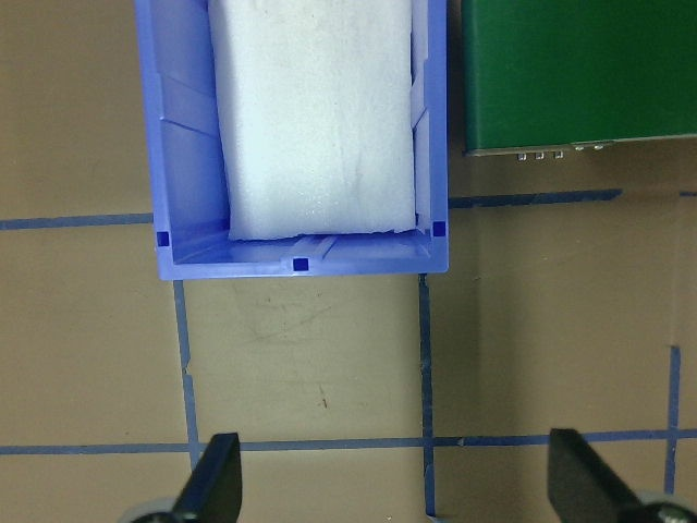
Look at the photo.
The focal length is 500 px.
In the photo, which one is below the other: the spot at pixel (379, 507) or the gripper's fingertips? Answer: the spot at pixel (379, 507)
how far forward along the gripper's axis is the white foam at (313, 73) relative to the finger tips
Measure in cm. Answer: 29.1 centimetres
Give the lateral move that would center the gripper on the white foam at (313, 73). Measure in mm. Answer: 47 millimetres to the left
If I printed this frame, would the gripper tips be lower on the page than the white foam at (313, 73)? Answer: yes
